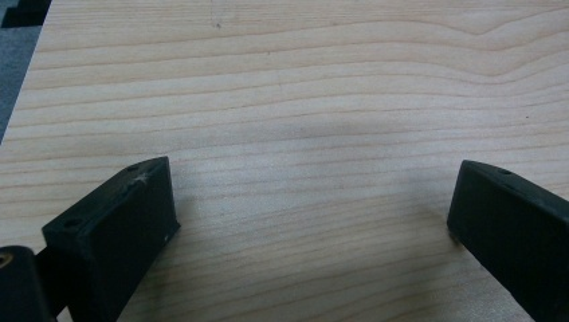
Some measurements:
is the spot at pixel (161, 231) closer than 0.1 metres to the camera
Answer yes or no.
Yes

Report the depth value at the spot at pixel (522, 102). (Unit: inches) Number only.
4.6

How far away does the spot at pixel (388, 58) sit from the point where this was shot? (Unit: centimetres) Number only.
12.7

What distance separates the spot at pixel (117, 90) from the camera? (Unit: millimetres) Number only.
121

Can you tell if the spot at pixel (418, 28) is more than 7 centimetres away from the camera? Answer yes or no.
Yes

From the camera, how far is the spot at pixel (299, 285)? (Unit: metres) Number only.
0.090

